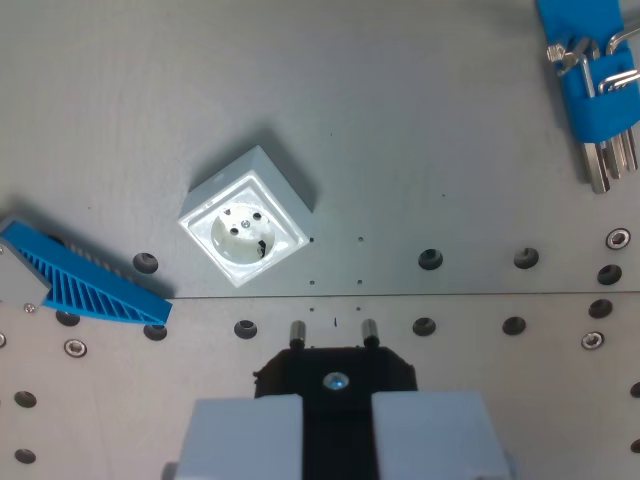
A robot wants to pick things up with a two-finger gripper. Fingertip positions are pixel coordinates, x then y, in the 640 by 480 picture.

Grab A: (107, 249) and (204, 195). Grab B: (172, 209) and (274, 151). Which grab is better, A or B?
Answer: B

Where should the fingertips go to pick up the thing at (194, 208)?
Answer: [[209, 155], [289, 261]]

